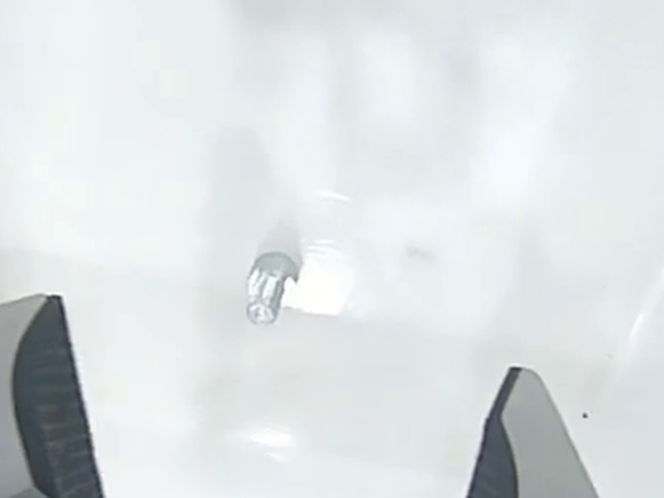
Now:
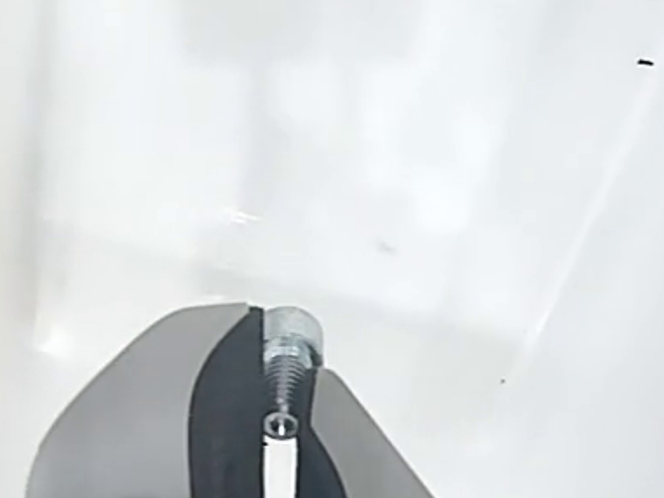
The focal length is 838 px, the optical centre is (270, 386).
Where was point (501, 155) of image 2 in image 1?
[566, 120]
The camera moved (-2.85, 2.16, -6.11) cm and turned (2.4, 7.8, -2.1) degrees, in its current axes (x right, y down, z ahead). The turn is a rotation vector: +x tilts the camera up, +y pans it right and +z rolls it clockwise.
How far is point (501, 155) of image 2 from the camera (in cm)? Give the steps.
Match in image 1: (566, 120)
Lens distortion: small
Without the rotation = (566, 120) rotated by (-2.4, -7.8, 2.1) degrees = (449, 176)
Shift in x = 449 - 501 = -52 px
Pixels from centre = 449 - 270 = 179 px
Depth = (focal length · move right - pixels from centre · move ahead) / shift = (838 · (-2.85) - 179 · (-6.11)) / (-52) = (-2388.3 - (-1093.69)) / (-52) = -1294.61 / (-52) = 24.9 cm
